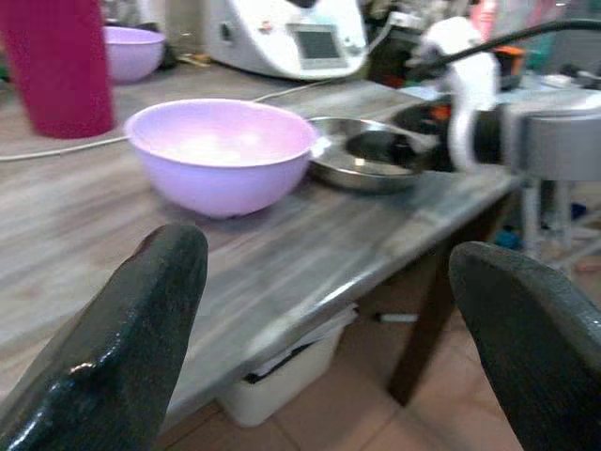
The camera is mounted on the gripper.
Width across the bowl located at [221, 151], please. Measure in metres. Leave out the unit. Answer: 0.120
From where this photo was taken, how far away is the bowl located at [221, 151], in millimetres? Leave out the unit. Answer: 350
